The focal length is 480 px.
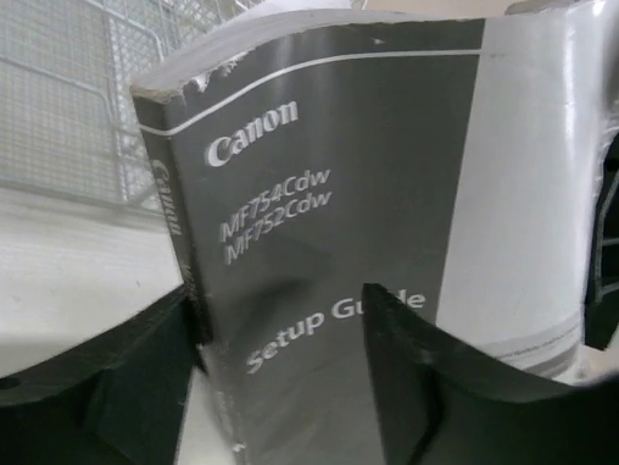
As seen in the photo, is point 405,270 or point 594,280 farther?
point 594,280

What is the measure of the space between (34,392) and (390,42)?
0.367 ft

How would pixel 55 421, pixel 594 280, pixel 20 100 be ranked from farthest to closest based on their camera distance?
pixel 20 100 > pixel 594 280 > pixel 55 421

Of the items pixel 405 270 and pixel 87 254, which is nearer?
pixel 405 270

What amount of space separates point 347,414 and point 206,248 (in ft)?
0.287

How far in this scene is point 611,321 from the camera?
337 mm

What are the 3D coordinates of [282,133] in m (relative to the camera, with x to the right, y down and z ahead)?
(-0.007, -0.026, 0.124)

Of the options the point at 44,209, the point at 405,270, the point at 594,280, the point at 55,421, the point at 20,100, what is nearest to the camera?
the point at 55,421

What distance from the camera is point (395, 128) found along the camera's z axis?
0.136 m

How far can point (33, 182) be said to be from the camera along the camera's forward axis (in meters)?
0.341

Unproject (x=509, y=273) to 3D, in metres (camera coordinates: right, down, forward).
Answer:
(0.071, 0.015, 0.170)

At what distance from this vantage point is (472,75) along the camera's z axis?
0.134 meters

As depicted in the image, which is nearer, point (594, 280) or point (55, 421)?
point (55, 421)

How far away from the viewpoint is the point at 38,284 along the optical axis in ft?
1.022

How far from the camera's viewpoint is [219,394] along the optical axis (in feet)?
0.483

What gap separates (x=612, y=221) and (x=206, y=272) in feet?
0.790

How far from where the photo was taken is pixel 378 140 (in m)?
0.136

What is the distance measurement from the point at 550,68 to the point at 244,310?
0.112 meters

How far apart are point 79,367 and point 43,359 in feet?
0.828

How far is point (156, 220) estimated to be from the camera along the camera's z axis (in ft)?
1.356

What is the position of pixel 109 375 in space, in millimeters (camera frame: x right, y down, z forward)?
(-34, 24, 80)

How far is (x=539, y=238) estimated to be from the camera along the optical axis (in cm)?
16.5

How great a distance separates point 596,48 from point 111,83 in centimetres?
41.6
